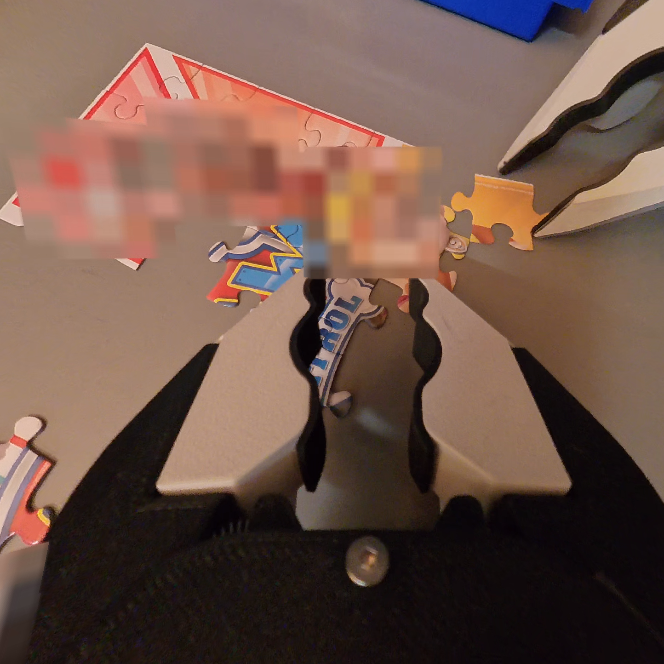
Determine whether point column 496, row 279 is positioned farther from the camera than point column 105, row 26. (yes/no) no
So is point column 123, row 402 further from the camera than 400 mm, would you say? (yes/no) no
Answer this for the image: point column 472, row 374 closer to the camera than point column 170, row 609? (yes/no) no
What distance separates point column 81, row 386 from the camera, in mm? 160 mm
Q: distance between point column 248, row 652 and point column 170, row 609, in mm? 11 mm
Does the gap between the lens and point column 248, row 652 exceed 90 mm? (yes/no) no
